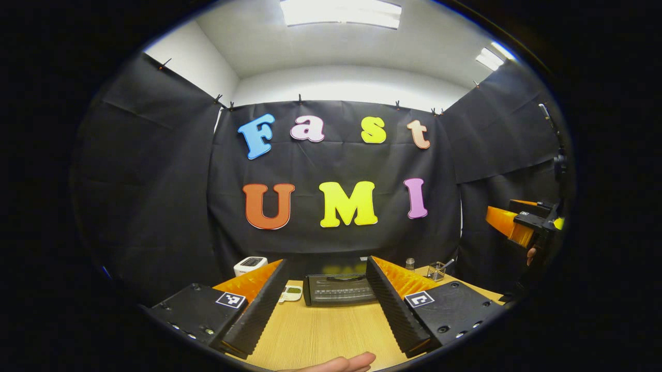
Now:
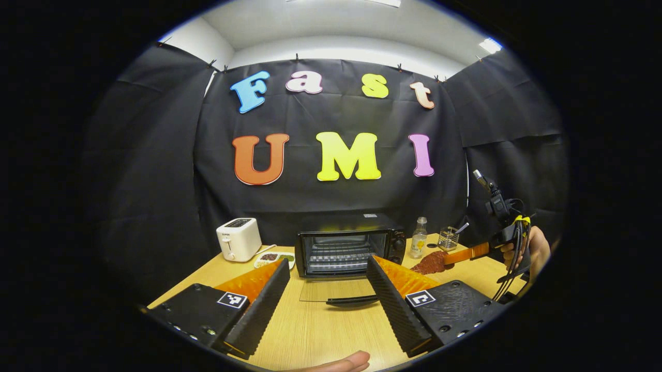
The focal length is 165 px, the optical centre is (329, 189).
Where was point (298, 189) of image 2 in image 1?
[303, 234]
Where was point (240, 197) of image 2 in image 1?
[251, 238]
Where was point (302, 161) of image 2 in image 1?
[306, 210]
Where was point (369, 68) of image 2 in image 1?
[368, 110]
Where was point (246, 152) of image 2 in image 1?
[256, 199]
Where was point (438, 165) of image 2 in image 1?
[432, 205]
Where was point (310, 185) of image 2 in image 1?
[314, 231]
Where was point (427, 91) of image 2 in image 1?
[423, 129]
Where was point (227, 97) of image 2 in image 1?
[235, 140]
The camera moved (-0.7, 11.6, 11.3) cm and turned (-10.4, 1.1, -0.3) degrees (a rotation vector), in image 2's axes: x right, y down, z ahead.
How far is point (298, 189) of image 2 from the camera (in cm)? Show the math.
Match in image 1: (303, 234)
Lens distortion: too large to triangulate
Depth ≈ 80.5 cm
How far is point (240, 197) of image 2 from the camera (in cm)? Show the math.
Match in image 1: (251, 238)
Lens distortion: too large to triangulate
Depth ≈ 76.0 cm
